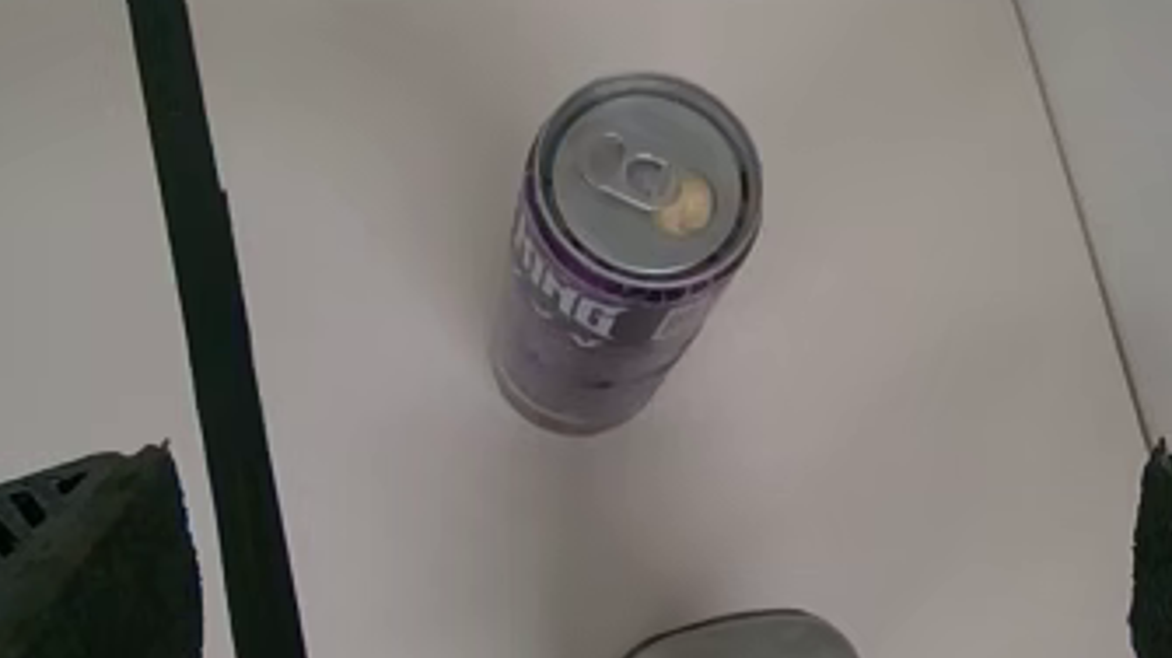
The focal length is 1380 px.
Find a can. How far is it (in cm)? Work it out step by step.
Position in the image: (641, 183)
Opposite edges: (511, 233), (731, 277)
Span in pixels = √((731 − 511)² + (277 − 233)²) = 224 px
Actual span ≈ 5.4 cm
Distance = focal length × actual span ÷ span in pixels = 1380 × 5.4 ÷ 224 = 33.3 cm
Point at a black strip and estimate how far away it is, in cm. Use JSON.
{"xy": [253, 544], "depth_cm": 42.4}
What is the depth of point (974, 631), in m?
0.474
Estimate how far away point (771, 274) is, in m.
0.489
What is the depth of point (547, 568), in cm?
44.4
